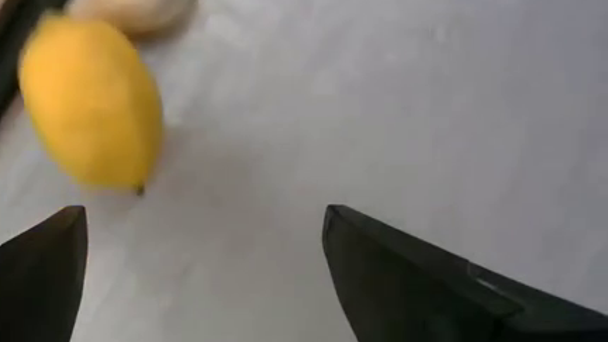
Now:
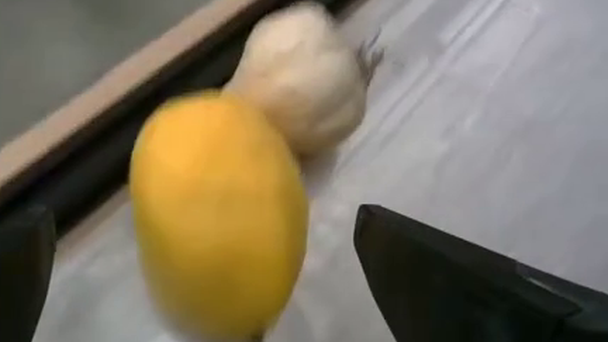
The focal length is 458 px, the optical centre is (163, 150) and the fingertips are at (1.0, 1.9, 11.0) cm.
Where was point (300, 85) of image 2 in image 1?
out of view
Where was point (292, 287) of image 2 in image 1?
[157, 151]
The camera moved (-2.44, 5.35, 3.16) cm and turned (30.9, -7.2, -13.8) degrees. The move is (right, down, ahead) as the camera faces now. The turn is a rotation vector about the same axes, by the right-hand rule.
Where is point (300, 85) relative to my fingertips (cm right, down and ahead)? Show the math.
In image 1: out of view, so can't triangulate
Estimated depth ≈ 13.1 cm
Right of the camera = (x − centre x) × depth ÷ focal length = (300 − 163) × 13.1 ÷ 458 = 3.9 cm
Down from the camera = (y − centre y) × depth ÷ focal length = (85 − 150) × 13.1 ÷ 458 = -1.9 cm
Offset = (right, down, depth) − fingertips = (3.9, -1.9, 13.1) − (1.0, 1.9, 11.0) = (2.9, -3.8, 2.1) cm
Between the fingers? no
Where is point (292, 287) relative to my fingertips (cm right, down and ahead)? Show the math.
In image 1: (157, 151)
Lens distortion: small
With the camera's turn undone = (157, 151) rotated by (-30.9, 7.2, 13.8) degrees = (186, 430)
Disparity in y = 430 − 287 = 143 px
Pixels from centre = 430 − 150 = 280 px
Depth = (focal length × move down − pixels from centre × move ahead) ÷ disparity = (458 × 5.35 − 280 × 3.16) ÷ 143 = (2450.3 − 884.8) ÷ 143 = 1565.5 ÷ 143 = 10.9 cm
Right of the camera = (x − centre x) × depth ÷ focal length = (292 − 163) × 10.9 ÷ 458 = 3.1 cm
Down from the camera = (y − centre y) × depth ÷ focal length = (287 − 150) × 10.9 ÷ 458 = 3.3 cm
Offset = (right, down, depth) − fingertips = (3.1, 3.3, 10.9) − (1.0, 1.9, 11.0) = (2.1, 1.4, -0.1) cm
Between the fingers? maybe
